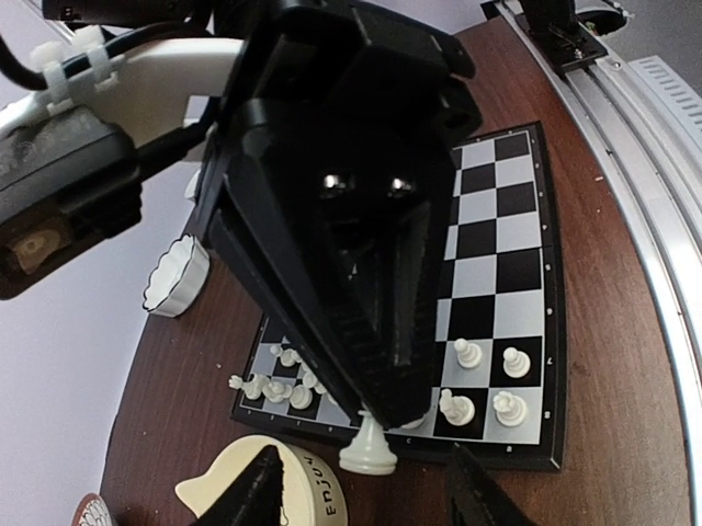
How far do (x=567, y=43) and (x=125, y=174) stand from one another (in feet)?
1.495

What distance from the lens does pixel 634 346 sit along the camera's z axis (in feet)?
0.572

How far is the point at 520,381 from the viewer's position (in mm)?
193

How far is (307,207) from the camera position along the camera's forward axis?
8.2cm

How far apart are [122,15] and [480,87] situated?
0.403m

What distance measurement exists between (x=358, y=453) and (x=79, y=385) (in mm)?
622

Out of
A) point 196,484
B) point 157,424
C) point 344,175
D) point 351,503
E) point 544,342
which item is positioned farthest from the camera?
point 157,424

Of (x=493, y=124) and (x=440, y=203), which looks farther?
(x=493, y=124)

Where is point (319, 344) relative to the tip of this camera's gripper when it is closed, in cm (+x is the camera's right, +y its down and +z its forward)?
(-1.3, -3.3, 0.8)

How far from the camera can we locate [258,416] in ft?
0.966

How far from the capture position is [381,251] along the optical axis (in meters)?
0.119

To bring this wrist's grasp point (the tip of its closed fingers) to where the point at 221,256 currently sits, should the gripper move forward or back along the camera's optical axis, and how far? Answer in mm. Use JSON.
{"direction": "forward", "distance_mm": 22}

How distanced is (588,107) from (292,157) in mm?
333

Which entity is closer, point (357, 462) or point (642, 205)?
point (357, 462)

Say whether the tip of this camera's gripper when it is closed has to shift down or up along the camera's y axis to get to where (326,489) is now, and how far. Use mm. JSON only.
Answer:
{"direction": "down", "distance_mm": 92}

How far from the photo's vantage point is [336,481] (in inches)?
9.24

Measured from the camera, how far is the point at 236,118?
0.083m

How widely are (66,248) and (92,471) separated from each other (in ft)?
2.020

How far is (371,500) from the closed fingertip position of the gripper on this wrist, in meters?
0.160

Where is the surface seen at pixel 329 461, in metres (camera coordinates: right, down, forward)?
(-0.024, 0.141, 0.252)

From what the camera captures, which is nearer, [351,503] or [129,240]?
[351,503]

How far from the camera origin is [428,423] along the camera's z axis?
21.1 centimetres

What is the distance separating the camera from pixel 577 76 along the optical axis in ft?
1.014

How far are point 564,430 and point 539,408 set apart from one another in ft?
0.064

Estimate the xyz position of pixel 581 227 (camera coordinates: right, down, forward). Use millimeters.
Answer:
(159, -33, 234)

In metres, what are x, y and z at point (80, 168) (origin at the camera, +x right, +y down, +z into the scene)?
(-0.059, -0.022, 0.060)

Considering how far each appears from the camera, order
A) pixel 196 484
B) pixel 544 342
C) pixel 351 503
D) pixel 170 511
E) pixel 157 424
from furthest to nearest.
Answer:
pixel 157 424 > pixel 170 511 > pixel 196 484 > pixel 351 503 > pixel 544 342
